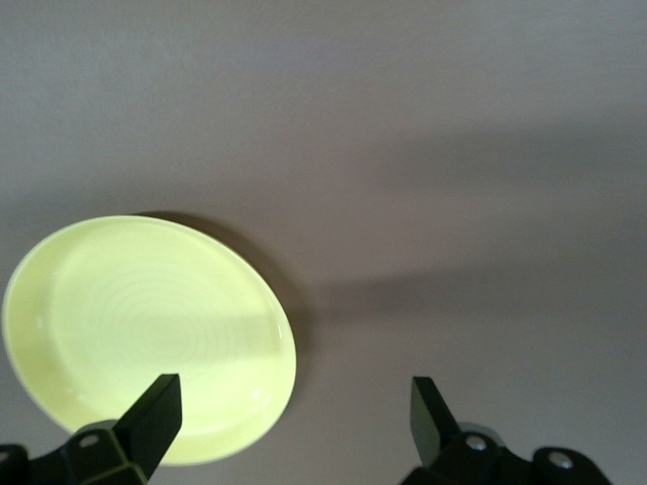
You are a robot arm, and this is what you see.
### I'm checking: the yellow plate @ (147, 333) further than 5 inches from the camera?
Yep.

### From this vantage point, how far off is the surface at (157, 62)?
Approximately 8 inches.

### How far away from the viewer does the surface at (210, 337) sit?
Approximately 10 inches.

